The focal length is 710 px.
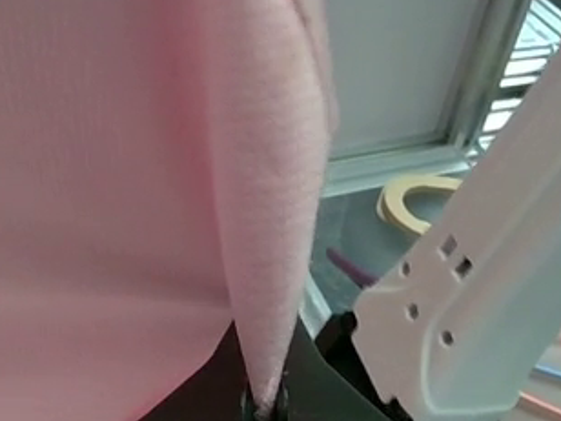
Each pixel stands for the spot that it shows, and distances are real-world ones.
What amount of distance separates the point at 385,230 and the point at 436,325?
1.044ft

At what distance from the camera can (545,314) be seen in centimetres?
24.5

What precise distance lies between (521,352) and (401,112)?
16.08 inches

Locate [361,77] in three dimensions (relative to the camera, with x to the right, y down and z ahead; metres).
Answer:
(0.067, -0.110, 0.597)

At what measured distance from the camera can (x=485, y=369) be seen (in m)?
0.256

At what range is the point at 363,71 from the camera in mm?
594

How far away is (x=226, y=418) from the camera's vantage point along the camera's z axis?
87 mm

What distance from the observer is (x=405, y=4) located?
1.850 feet

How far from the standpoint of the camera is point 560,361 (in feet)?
1.609

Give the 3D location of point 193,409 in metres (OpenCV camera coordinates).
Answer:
(-0.011, 0.026, 0.091)

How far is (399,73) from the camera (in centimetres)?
61.0

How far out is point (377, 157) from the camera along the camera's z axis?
0.641m

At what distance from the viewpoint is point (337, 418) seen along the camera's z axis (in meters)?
0.087

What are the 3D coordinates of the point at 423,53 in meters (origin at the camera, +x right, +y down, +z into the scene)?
(0.120, -0.131, 0.604)
